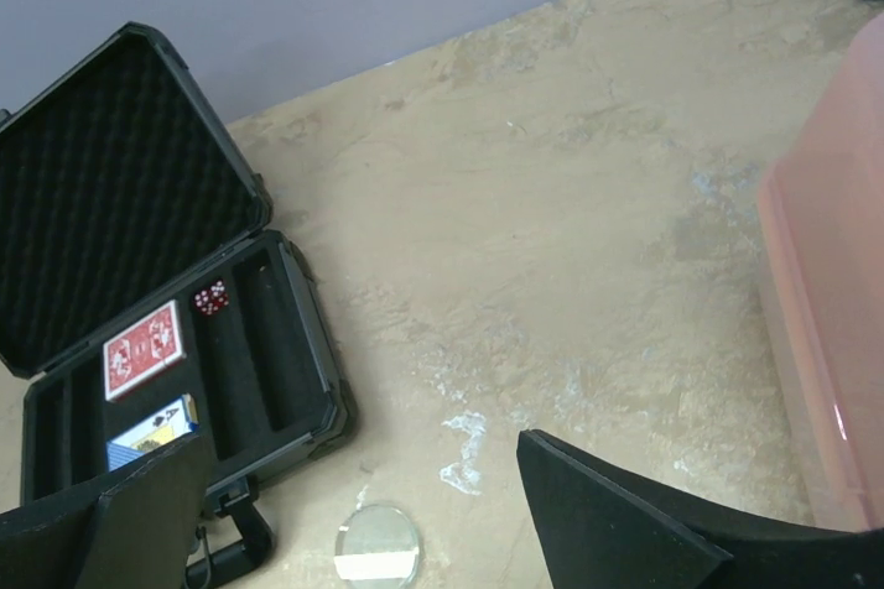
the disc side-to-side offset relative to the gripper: 0.8 cm to the right
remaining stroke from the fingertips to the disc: 8.6 cm
